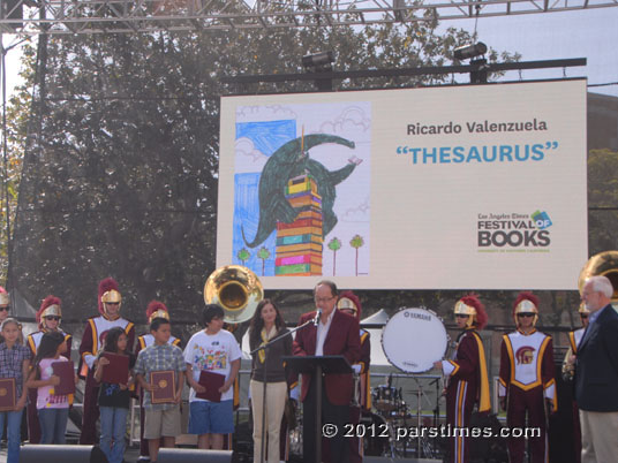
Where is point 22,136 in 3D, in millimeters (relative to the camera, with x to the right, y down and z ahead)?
(-5988, -1988, 17066)

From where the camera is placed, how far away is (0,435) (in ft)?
24.2

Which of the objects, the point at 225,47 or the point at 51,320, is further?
the point at 225,47

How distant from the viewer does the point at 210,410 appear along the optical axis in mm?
7653

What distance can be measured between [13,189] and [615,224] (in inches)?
510

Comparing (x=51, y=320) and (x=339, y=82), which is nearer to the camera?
(x=51, y=320)

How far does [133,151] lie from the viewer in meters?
12.8

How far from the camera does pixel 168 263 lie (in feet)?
40.6

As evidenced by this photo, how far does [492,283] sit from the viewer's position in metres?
10.6

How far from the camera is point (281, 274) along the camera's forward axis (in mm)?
11363

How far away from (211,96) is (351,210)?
3150 mm

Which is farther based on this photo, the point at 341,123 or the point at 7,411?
the point at 341,123

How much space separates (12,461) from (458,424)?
4.13 meters

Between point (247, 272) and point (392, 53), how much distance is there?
559 cm

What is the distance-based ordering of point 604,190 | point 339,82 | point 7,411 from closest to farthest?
1. point 7,411
2. point 604,190
3. point 339,82

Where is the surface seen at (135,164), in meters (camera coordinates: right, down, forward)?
(-2.69, -1.05, 12.69)

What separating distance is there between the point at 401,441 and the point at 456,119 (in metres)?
4.35

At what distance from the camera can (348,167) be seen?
11367mm

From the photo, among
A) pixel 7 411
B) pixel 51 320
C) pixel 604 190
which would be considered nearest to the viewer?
pixel 7 411

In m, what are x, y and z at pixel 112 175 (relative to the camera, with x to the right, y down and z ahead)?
(-3.05, -0.87, 12.70)

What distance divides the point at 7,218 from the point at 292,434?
220 inches

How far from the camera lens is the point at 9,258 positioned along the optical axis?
12000 mm

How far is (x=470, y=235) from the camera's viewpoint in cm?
1082
